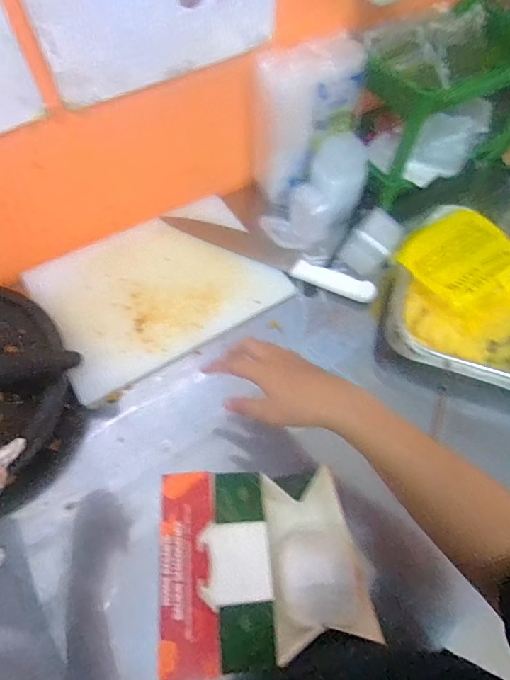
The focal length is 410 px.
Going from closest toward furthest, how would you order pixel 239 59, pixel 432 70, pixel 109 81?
pixel 109 81 → pixel 239 59 → pixel 432 70

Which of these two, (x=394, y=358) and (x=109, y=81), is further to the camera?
(x=394, y=358)

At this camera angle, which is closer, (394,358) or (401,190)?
(394,358)

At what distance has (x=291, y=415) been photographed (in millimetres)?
391

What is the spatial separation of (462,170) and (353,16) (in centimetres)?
32.6

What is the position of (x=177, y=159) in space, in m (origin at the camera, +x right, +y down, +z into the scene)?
(-0.122, -0.285, 0.644)

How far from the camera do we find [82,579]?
62.4 cm

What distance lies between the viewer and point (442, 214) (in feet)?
2.109

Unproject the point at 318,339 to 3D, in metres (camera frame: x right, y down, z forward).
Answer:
(0.094, -0.001, 0.609)

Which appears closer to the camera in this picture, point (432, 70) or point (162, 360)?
point (162, 360)

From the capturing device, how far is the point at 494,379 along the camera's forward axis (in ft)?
1.736

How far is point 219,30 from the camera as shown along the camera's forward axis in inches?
20.40

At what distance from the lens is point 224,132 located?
25.43 inches

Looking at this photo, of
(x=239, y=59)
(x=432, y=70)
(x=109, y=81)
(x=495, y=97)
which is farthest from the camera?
(x=495, y=97)

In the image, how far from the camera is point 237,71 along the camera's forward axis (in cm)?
58.2

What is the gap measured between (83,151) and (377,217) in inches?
16.64

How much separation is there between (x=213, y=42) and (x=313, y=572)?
25.15 inches

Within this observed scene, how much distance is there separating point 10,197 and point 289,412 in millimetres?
466

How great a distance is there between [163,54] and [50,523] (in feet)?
2.204

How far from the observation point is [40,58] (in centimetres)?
43.3

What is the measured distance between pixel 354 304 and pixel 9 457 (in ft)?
1.614

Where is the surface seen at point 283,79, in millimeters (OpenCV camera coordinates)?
(39, -353, 555)

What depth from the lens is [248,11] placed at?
52.3 centimetres
